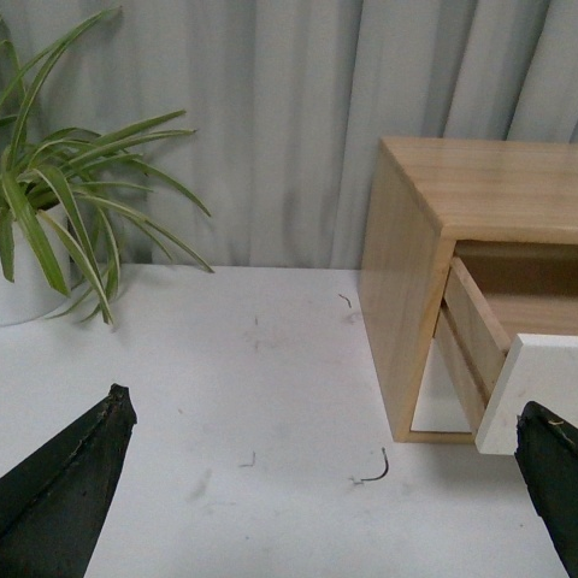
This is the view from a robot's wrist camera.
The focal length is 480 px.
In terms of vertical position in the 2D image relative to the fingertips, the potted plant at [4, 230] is further up.
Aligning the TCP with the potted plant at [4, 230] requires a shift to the left.
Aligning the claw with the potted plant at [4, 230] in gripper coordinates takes 24.6 cm to the left and 9.1 cm down.
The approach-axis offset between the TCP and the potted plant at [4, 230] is 31.5 cm.
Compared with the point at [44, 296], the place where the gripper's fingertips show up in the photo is lower.
